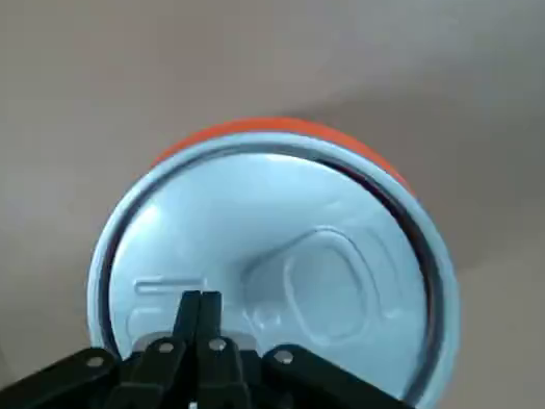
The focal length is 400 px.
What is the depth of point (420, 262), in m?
0.17
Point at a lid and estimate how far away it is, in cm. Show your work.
Location: (312, 264)
Edges: (119, 241), (424, 287)
Span in pixels = √((424 − 119)² + (287 − 241)²) = 308 px
Real span ≈ 13.2 cm
Depth = focal length × real span ÷ span in pixels = 400 × 13.2 ÷ 308 = 17.1 cm
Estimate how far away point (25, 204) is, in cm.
40.8
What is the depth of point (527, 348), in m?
0.36
